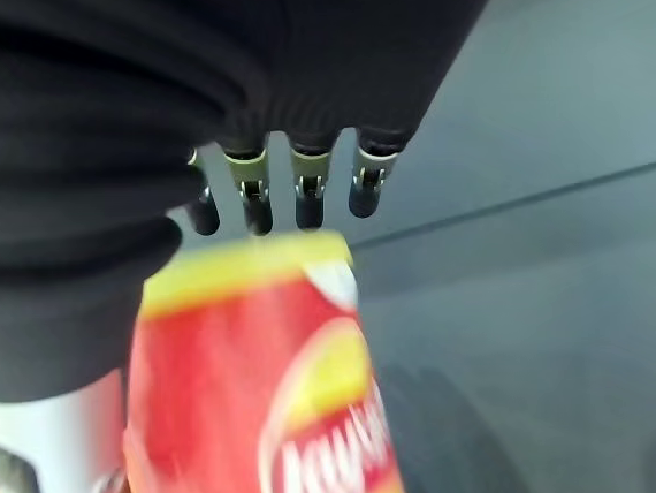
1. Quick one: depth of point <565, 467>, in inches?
9.2 in
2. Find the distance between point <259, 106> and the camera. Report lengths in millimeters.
69 mm
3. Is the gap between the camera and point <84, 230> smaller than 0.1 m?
yes
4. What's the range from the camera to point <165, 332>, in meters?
0.090 m
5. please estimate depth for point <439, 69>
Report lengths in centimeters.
7.0 cm
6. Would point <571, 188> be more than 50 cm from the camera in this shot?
no
